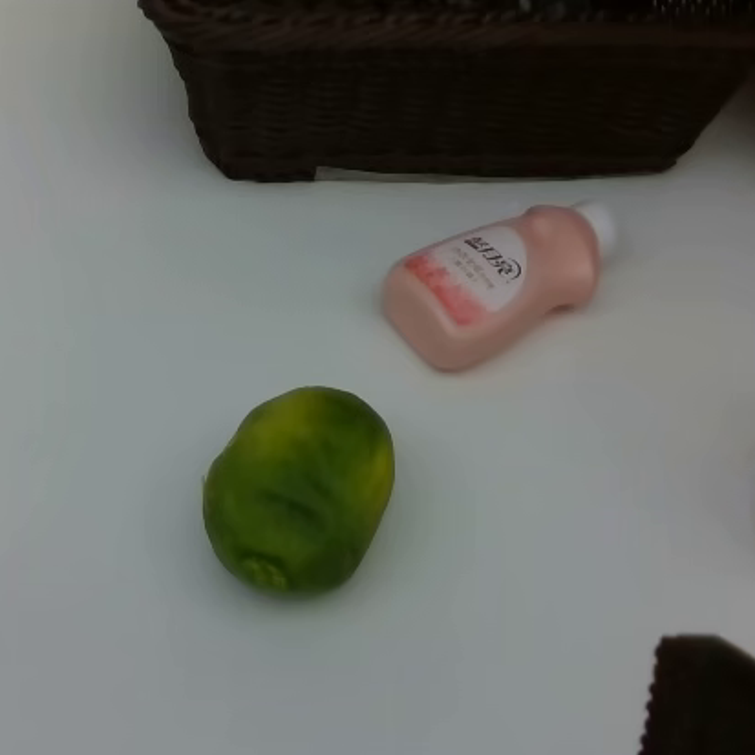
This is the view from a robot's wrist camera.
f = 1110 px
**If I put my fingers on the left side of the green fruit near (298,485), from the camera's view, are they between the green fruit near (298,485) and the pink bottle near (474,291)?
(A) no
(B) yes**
A

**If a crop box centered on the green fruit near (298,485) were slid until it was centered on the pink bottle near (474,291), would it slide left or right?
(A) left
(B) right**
B

